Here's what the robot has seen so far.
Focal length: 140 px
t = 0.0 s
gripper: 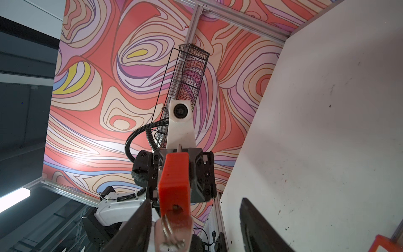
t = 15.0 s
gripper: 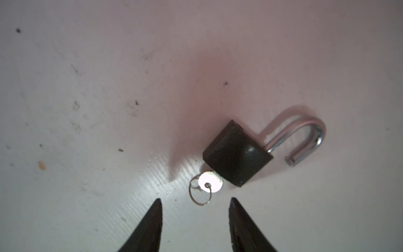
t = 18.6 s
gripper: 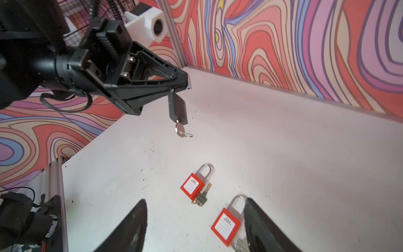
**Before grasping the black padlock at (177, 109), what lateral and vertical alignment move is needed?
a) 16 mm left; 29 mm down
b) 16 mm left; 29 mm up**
b)

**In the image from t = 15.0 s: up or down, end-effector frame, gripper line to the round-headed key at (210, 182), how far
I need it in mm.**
7 mm up

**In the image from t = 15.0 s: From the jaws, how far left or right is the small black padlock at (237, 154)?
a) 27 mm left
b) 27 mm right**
b)

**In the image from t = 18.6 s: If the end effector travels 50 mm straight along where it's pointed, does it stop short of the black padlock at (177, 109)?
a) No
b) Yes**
b)

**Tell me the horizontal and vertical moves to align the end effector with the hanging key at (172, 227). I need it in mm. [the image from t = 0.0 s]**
11 mm left; 0 mm down

